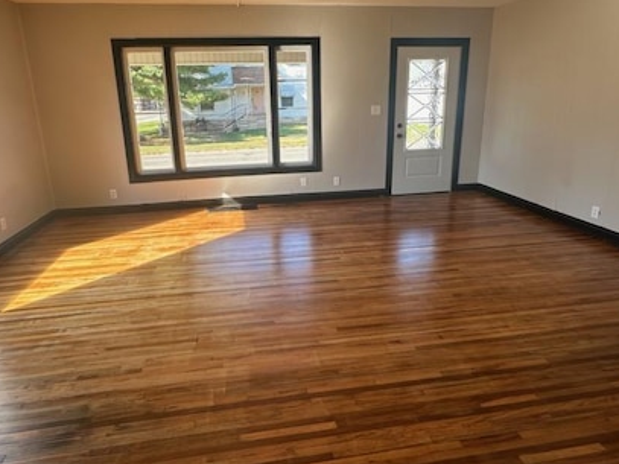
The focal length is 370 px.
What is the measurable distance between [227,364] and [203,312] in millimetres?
604

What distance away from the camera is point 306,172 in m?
5.15

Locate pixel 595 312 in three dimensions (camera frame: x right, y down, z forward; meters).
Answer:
(1.96, 0.53, 2.69)

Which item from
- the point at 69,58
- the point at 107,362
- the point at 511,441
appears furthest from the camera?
the point at 69,58

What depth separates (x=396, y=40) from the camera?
478cm

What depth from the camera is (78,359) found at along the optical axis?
2.23 meters

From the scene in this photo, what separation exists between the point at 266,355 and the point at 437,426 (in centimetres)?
97

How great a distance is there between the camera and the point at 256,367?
219cm

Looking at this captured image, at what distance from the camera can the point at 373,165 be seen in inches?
208

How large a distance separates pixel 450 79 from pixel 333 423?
4.84 meters

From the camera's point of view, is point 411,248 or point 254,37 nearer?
point 411,248

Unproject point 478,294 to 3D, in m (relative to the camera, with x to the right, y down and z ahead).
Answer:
(1.27, 0.45, 2.93)

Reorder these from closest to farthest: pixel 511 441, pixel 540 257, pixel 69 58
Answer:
1. pixel 511 441
2. pixel 540 257
3. pixel 69 58

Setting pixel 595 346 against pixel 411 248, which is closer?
pixel 595 346

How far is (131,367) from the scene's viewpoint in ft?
7.15

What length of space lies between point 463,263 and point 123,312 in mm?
2803

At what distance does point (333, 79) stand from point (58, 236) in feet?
12.5

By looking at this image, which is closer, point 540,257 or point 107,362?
point 107,362

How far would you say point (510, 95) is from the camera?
481 cm

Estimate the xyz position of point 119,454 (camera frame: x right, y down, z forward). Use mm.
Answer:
(-818, 935, 1666)

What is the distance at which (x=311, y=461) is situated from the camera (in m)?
1.64

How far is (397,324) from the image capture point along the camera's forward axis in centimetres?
257

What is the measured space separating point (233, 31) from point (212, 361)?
3922mm
